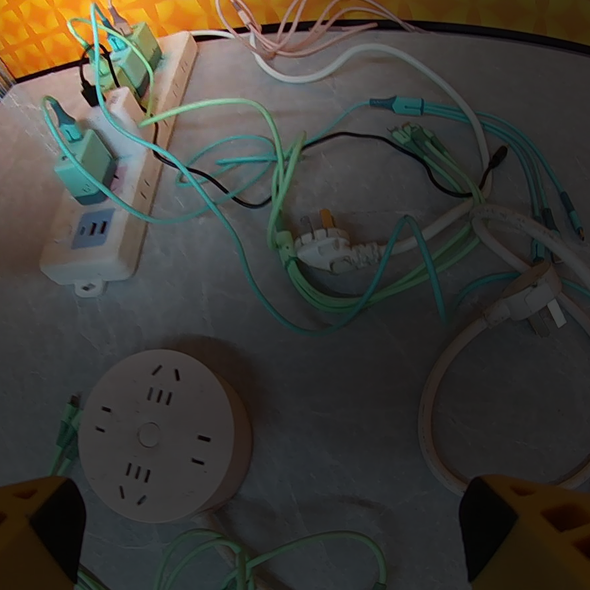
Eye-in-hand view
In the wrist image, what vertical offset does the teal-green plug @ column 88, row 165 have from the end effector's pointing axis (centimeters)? up: 1.5
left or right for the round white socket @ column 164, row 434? left
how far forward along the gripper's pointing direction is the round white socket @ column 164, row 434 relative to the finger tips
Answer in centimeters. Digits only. 10.2
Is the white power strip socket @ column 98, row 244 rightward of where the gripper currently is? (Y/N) N.
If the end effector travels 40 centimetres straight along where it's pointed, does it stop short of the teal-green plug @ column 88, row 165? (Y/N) N.
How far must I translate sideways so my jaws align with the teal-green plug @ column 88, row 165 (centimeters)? left: 12.6
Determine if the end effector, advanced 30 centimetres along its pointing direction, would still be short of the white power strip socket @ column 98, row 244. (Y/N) N.
